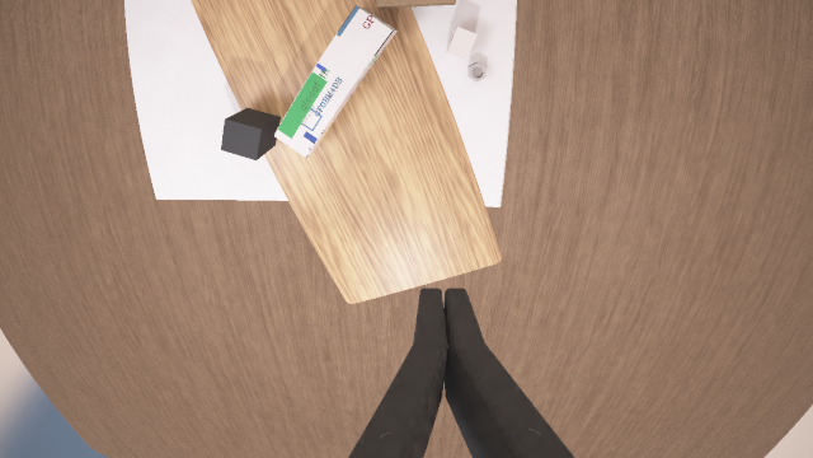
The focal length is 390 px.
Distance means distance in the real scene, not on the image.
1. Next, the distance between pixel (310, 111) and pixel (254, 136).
Around 7 cm
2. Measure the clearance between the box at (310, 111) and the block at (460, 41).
Around 6 cm
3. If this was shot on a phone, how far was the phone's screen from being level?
Around 29 degrees
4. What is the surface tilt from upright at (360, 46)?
Around 90 degrees
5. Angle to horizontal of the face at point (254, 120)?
Around 89 degrees
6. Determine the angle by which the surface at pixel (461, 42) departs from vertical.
Around 90 degrees
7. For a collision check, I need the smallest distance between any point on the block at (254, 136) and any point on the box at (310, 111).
Around 1 cm
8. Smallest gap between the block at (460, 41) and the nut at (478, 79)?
Around 1 cm
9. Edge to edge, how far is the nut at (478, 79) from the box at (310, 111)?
Around 9 cm
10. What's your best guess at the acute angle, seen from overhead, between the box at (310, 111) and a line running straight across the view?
Around 54 degrees
